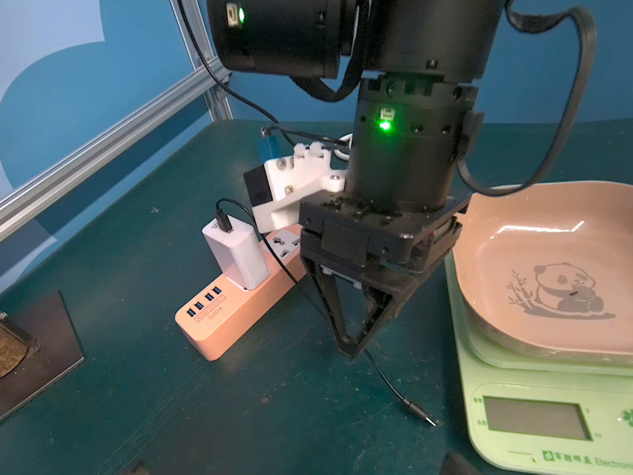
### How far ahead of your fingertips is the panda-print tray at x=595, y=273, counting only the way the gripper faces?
About 14 cm.

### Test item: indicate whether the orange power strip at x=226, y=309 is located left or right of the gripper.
Left.

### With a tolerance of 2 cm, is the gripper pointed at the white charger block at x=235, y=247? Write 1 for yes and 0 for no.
0

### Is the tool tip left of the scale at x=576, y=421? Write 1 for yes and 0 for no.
1

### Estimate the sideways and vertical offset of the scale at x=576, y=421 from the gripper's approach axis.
17 cm to the right, 7 cm down.

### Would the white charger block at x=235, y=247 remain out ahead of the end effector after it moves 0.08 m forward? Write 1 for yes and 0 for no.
1

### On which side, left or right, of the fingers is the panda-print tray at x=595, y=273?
Right.

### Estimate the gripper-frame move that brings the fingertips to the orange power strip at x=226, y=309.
6 cm to the left, 6 cm down, 18 cm forward.

